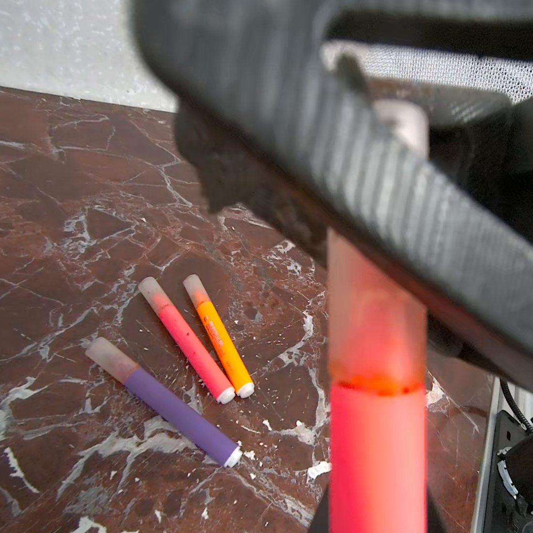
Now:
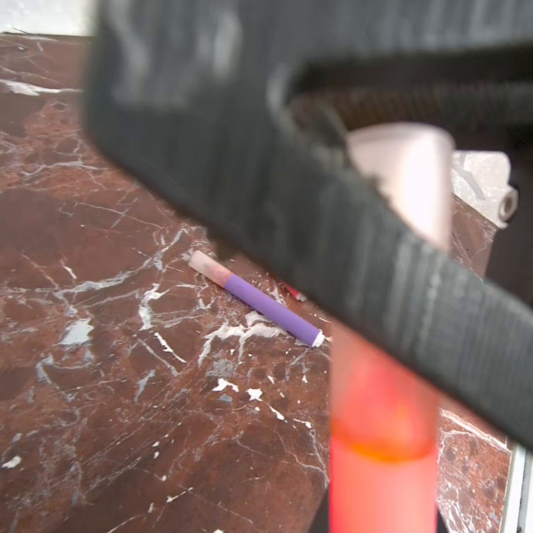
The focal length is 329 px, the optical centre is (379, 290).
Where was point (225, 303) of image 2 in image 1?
[121, 405]
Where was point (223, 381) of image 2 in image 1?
[87, 521]
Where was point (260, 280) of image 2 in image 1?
[175, 375]
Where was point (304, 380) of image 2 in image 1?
[204, 515]
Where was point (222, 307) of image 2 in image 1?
[116, 411]
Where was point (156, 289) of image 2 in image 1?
[29, 385]
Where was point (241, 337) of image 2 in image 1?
[130, 453]
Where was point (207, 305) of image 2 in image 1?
[95, 408]
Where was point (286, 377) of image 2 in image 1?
[179, 512]
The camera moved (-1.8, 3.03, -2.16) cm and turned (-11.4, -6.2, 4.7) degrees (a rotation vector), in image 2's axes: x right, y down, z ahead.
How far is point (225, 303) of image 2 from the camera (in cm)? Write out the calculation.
Same point in image 1: (121, 405)
Lens distortion: small, but non-square pixels can throw off triangulation
Depth ≈ 28.6 cm
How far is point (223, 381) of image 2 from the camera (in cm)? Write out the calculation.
Same point in image 1: (87, 521)
Lens distortion: small, but non-square pixels can throw off triangulation
Depth ≈ 24.6 cm
